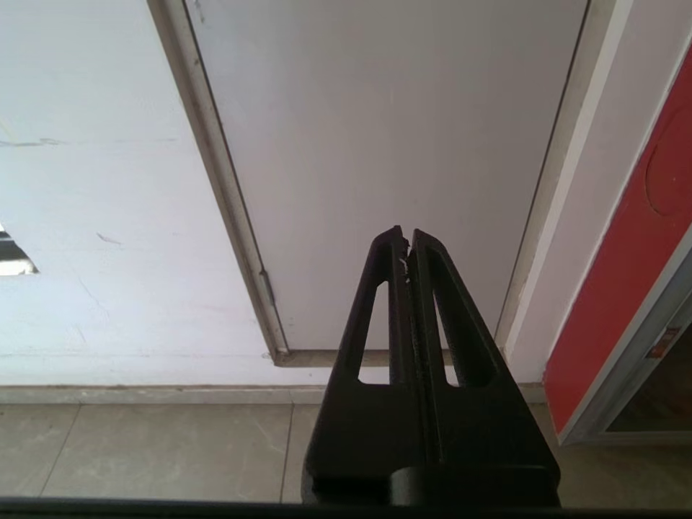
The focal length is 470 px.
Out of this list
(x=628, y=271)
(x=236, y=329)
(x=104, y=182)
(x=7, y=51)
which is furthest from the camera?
(x=236, y=329)

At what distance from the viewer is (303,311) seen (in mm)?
1051

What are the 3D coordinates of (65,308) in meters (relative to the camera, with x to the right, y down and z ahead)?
(-0.605, 0.107, 1.040)

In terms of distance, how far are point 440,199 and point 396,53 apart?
262 mm

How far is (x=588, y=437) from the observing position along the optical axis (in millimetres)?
971

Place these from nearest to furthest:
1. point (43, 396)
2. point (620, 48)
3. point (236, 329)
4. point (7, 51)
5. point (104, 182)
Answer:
point (620, 48), point (7, 51), point (104, 182), point (236, 329), point (43, 396)

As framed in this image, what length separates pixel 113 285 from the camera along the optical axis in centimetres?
97.1

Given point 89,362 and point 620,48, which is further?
point 89,362

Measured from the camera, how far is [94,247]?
89.2cm

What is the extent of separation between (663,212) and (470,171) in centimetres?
28.0

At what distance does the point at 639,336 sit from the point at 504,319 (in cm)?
35.1

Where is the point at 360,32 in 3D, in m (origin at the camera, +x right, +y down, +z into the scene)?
(0.020, -0.295, 0.614)

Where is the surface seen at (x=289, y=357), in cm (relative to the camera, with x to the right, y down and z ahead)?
(-13.7, 24.0, 116.8)

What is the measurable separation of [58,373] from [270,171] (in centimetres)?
89.6

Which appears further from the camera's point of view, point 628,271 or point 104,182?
point 104,182

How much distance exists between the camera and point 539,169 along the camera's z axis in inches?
29.61

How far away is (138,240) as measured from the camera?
0.872 metres

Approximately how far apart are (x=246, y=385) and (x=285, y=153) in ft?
2.336

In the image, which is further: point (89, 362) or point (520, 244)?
point (89, 362)

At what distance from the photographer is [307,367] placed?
3.815 feet

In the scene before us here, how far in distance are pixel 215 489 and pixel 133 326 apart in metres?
0.443

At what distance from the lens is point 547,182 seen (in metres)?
0.765

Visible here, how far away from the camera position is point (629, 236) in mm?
710
